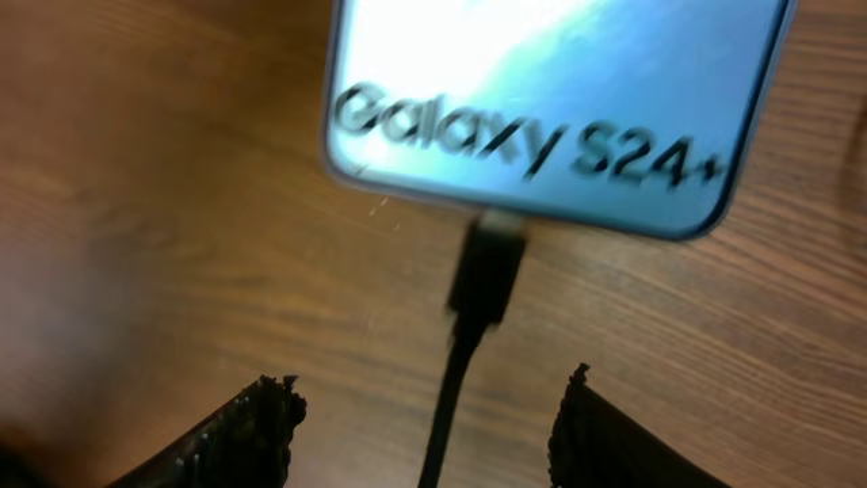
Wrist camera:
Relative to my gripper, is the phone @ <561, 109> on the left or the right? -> Right, that's it.
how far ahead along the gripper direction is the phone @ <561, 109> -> Around 0.3 inches forward.
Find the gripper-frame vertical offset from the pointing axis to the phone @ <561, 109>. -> Move the gripper 2.4 inches up.
